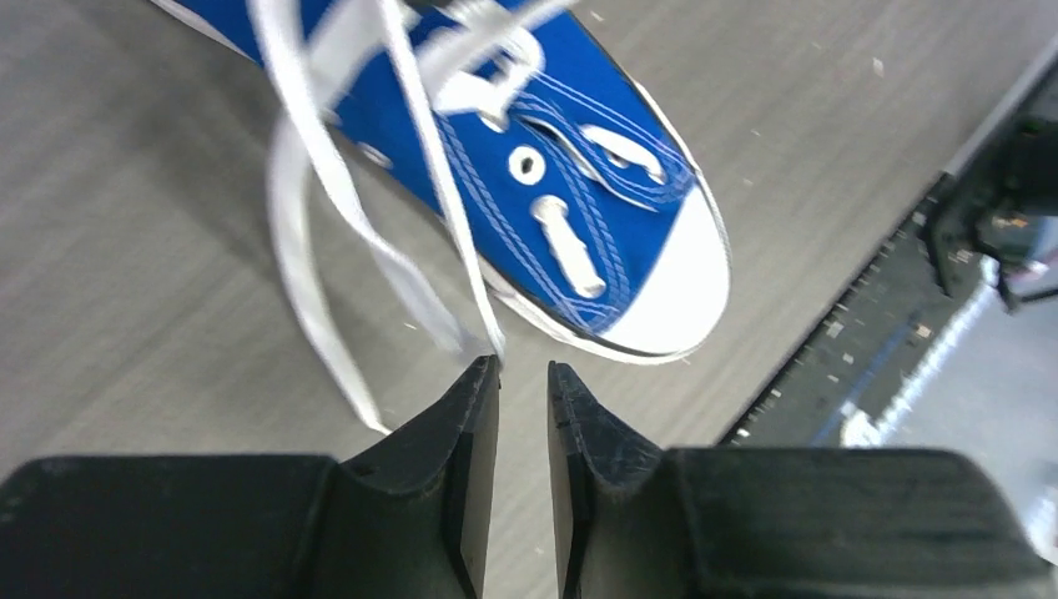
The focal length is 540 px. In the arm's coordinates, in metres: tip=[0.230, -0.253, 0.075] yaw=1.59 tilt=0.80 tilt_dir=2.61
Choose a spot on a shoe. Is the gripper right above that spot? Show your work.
Shoe: at (475, 92)
Where the gripper would land: (447, 322)
Offset right in the image ≈ -0.010 m (measured in the arm's xy plane; from this camera angle, the point appears right of the landing spot)
Offset up in the image ≈ 0.071 m
Image right, in the arm's axes = (cos(yaw), sin(yaw)) = (cos(1.59), sin(1.59)) = (-0.019, 1.000)
Image up, in the arm's axes = (-sin(yaw), cos(yaw)) = (-1.000, -0.019)
Move = offset right × image right + offset up × image up = -0.010 × (-0.019, 1.000) + 0.071 × (-1.000, -0.019) = (-0.071, -0.011) m
New position = tip + move = (0.230, -0.253) + (-0.071, -0.011) = (0.159, -0.264) m
Length of the move = √((-0.071)² + (-0.011)²) = 0.072 m
Lined up (within 0.02 m)? 0.072 ≥ 0.02, so no
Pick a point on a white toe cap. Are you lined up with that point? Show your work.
White toe cap: at (670, 318)
Where the gripper would land: (447, 322)
Offset right in the image ≈ 0.075 m
Offset up in the image ≈ 0.001 m
Image right, in the arm's axes = (cos(yaw), sin(yaw)) = (cos(1.59), sin(1.59)) = (-0.019, 1.000)
Image up, in the arm's axes = (-sin(yaw), cos(yaw)) = (-1.000, -0.019)
Move = offset right × image right + offset up × image up = 0.075 × (-0.019, 1.000) + 0.001 × (-1.000, -0.019) = (-0.002, 0.075) m
New position = tip + move = (0.230, -0.253) + (-0.002, 0.075) = (0.228, -0.178) m
Length of the move = √((-0.002)² + 0.075²) = 0.075 m
Lined up (within 0.02 m)? 0.075 ≥ 0.02, so no
